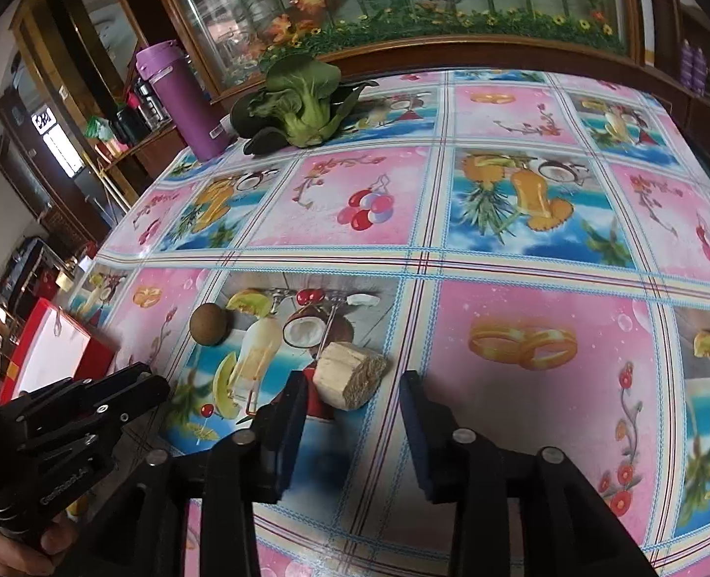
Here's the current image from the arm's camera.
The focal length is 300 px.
[request] From this vantage point, how far off is the spot at [419, 395]?
[reply] Approximately 9.4 cm
[request] Please compare the spot at [229, 395] and the spot at [159, 81] and say which is nearer to the camera.
[reply] The spot at [229, 395]
[request] Check if the spot at [495, 121] is closer to camera than the spot at [432, 262]. Reply YES or NO.
[reply] NO
